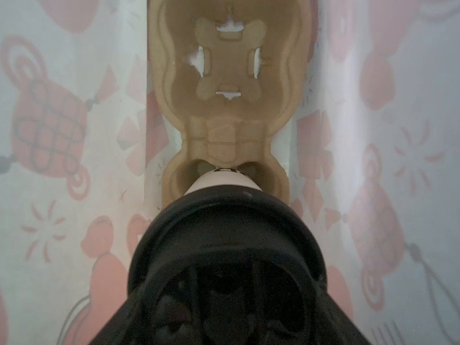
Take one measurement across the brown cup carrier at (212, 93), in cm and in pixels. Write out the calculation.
Actual size ≈ 9.9 cm
Edge pixels: (155, 93), (301, 93)
Size in pixels = 301 − 155 = 146 px
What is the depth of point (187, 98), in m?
0.162
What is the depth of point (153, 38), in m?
0.133
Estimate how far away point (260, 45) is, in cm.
16.2
